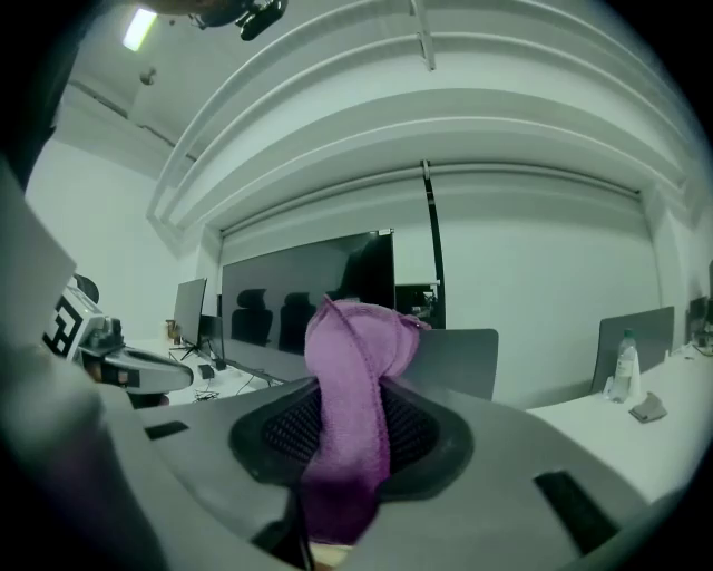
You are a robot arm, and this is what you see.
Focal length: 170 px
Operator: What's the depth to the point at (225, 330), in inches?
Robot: Close to 19.9 in.
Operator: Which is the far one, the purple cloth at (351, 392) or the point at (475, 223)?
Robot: The point at (475, 223) lies farther out.
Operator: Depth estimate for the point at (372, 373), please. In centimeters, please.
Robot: Estimated at 9.5 cm.
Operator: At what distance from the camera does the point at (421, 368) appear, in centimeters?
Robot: Maybe 39.7 cm.
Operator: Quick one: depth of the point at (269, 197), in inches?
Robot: Estimated at 37.1 in.
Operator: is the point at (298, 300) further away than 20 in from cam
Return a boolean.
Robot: False
